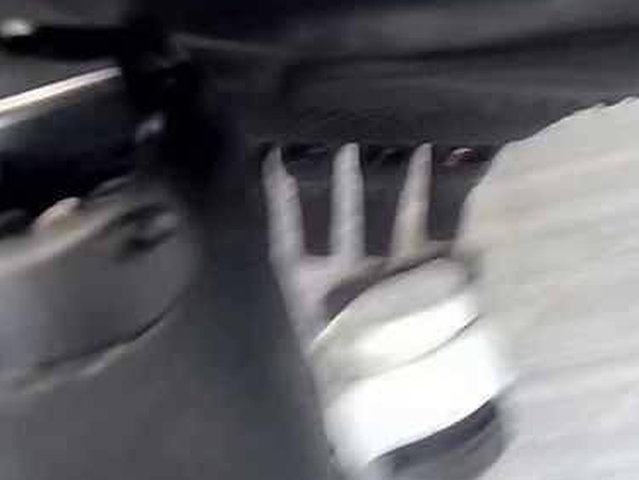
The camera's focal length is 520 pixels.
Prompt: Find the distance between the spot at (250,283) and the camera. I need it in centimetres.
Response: 6.5 cm

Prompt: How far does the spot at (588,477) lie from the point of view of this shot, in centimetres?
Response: 56.9 cm

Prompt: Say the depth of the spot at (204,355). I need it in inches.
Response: 2.5 in

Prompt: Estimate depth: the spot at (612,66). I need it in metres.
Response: 0.052 m

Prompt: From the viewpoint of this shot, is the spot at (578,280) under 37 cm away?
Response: nope

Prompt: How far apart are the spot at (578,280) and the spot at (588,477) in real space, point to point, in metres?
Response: 0.218 m

